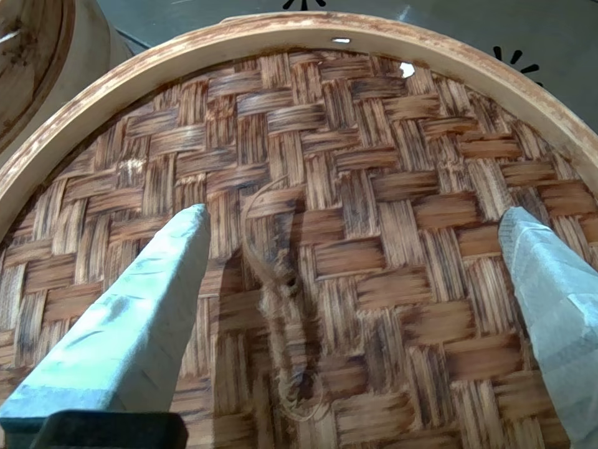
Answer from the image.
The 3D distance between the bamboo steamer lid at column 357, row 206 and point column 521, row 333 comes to 2.7in.
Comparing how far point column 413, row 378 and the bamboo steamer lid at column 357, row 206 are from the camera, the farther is the bamboo steamer lid at column 357, row 206.
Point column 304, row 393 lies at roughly 4.9in from the camera.
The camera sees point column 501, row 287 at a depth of 5.1in.
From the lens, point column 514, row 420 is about 4.5in away.
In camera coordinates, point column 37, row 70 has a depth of 10.4in.
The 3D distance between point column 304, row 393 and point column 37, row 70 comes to 10.4in.
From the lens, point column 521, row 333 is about 4.9in away.
